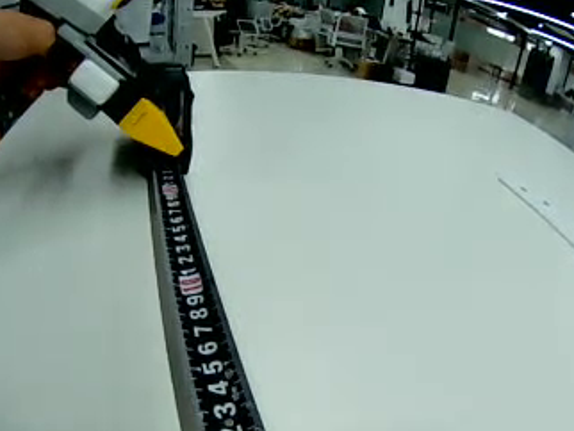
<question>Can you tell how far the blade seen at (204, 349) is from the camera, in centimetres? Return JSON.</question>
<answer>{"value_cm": 14.4}</answer>
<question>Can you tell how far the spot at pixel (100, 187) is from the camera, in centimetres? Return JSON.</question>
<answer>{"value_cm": 27.3}</answer>
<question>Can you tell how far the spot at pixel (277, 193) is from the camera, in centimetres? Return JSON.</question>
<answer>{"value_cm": 29.1}</answer>
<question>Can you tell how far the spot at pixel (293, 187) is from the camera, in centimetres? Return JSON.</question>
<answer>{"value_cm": 30.3}</answer>
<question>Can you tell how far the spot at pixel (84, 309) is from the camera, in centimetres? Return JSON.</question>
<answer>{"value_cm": 17.0}</answer>
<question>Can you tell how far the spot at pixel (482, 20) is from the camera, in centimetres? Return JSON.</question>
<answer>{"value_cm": 495.0}</answer>
